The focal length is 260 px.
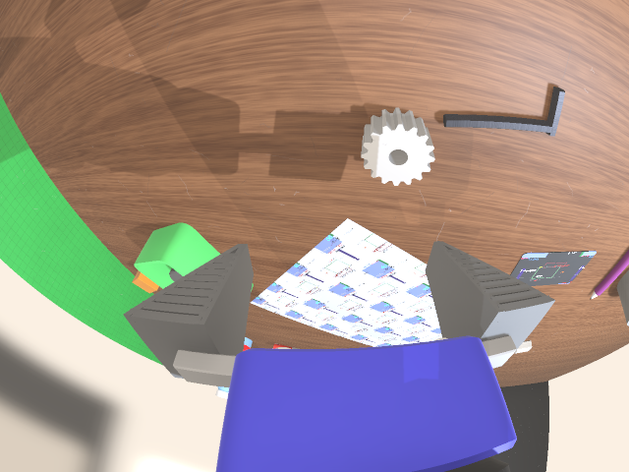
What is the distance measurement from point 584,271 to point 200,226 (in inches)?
14.13

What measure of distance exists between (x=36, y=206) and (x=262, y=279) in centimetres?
37.9

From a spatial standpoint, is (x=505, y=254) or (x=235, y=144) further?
(x=505, y=254)

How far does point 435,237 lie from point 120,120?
0.23 meters

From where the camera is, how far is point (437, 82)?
91 mm

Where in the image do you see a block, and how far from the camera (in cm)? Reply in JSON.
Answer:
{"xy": [524, 346], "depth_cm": 29.9}

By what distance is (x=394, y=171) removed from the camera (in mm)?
114

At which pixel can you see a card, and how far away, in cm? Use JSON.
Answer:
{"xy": [550, 266], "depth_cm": 16.2}

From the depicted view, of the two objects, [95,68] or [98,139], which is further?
[98,139]

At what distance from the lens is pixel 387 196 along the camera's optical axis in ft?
0.49

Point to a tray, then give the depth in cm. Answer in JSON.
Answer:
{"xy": [173, 252], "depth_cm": 19.3}

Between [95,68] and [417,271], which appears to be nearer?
[95,68]

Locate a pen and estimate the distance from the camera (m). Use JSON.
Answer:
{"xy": [609, 275], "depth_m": 0.144}

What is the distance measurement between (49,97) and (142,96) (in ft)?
0.38

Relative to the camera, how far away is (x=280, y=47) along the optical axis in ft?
0.30

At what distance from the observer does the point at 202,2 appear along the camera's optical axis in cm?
7.5

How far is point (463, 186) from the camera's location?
5.11 inches

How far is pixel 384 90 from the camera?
0.10 m

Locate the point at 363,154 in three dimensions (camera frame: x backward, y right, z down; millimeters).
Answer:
(-110, 21, -35)

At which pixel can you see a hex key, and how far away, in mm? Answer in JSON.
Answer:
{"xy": [512, 121], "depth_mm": 88}

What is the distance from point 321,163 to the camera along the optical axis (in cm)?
13.9

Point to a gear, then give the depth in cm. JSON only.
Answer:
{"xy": [397, 140], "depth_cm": 10.1}

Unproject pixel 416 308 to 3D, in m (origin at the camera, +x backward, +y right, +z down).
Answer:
(-0.254, 0.106, 0.075)
